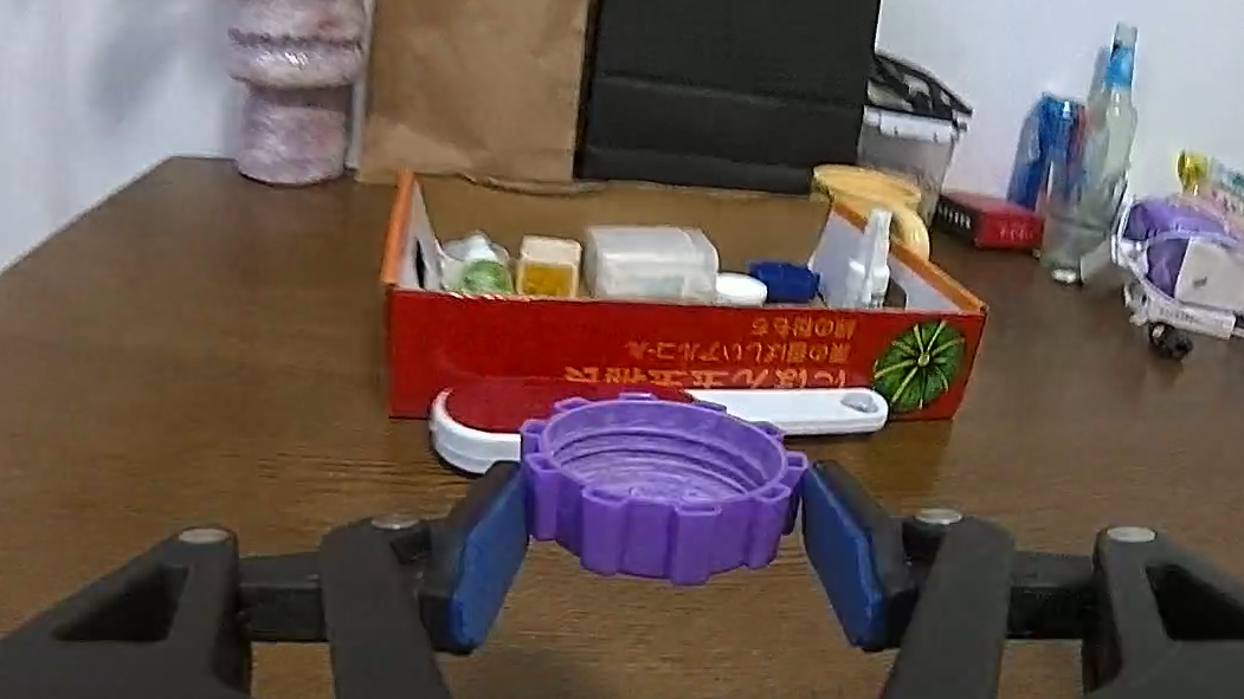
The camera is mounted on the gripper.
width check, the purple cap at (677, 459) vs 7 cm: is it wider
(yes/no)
no
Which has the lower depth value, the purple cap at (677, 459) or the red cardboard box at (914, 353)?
purple cap
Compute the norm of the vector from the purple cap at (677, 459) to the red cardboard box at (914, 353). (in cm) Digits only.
34.8
